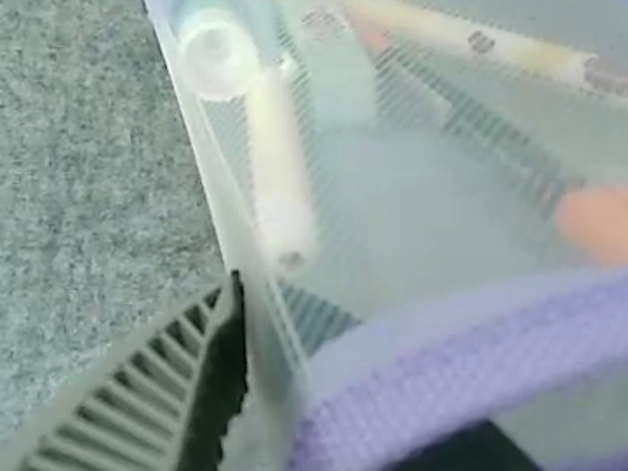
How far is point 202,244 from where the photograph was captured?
26.1 centimetres

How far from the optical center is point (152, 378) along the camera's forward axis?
105mm

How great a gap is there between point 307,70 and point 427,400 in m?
0.153

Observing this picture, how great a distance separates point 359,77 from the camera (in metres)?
0.224

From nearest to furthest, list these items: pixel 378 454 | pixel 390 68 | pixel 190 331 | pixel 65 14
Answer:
1. pixel 378 454
2. pixel 190 331
3. pixel 390 68
4. pixel 65 14

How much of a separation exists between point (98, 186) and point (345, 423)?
0.189 m

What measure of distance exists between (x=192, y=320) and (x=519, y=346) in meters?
0.053

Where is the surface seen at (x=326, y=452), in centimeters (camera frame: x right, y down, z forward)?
(0.1, 2.4, 8.8)

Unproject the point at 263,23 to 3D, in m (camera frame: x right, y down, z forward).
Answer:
(-0.015, -0.064, 0.234)

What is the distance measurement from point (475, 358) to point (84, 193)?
197 millimetres

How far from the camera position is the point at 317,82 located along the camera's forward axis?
22.2cm

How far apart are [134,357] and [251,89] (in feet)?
0.414

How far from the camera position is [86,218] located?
258 millimetres

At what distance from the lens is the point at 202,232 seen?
26.1 cm

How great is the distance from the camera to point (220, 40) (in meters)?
0.230

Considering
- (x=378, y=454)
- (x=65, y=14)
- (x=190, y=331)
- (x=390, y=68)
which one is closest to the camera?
(x=378, y=454)

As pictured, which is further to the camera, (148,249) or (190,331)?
(148,249)

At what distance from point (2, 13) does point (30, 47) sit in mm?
15

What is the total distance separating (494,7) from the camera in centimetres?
24.9

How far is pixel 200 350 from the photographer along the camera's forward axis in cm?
11.1

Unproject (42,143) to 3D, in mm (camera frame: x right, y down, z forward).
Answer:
(-89, -30, 256)

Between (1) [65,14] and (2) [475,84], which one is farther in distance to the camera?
(1) [65,14]
